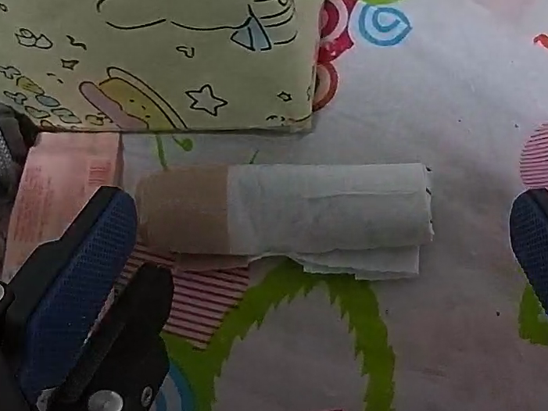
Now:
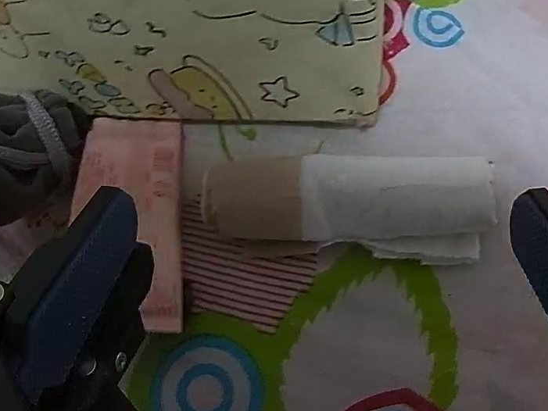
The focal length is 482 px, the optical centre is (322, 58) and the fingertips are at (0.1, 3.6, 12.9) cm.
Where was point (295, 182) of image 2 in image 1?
[222, 193]
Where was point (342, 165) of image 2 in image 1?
[269, 175]
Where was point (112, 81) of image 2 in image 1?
[50, 93]
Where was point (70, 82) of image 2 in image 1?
[14, 93]
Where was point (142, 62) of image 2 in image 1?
[71, 75]
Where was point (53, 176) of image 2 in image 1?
out of view
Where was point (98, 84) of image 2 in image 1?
[37, 95]
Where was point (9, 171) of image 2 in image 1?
out of view
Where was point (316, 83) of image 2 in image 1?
[241, 90]
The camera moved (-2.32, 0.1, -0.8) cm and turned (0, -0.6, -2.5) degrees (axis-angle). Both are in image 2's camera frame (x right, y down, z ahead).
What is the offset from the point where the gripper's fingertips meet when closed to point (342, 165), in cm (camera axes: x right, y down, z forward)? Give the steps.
Match in image 1: (269, 175)
Lens distortion: small
Corrected for the turn = (269, 175) rotated by (0, 0.6, 2.5) degrees = (269, 173)
Parallax in x = 269 - 342 = -73 px
Pixels from centre = 269 - 322 = -53 px
Depth = (focal length * move right - pixels from centre * move ahead) / parallax = (482 * (-2.32) - (-53) * (-0.8)) / (-73) = (-1118.24 - 42.4) / (-73) = -1160.64 / (-73) = 15.9 cm
Right of the camera = (x - centre x) * depth / focal length = (342 - 322) * 15.9 / 482 = 0.7 cm
Down from the camera = (y - centre y) * depth / focal length = (165 - 58) * 15.9 / 482 = 3.5 cm
Offset = (right, down, depth) - fingertips = (0.7, 3.5, 15.9) - (0.1, 3.6, 12.9) = (0.6, -0.1, 3.0) cm
If I closed now, would that point be between the fingertips? no
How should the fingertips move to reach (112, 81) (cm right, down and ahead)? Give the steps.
Match in image 1: (50, 93)
Lens distortion: too large to triangulate
Depth by eye ≈ 17.0 cm
Right of the camera ≈ -7.9 cm
Down from the camera ≈ 0.9 cm
Offset = (right, down, depth) - fingertips = (-7.9, 0.9, 17.0) - (0.1, 3.6, 12.9) = (-8.0, -2.7, 4.1) cm
If I closed now, would that point be between the fingertips? no
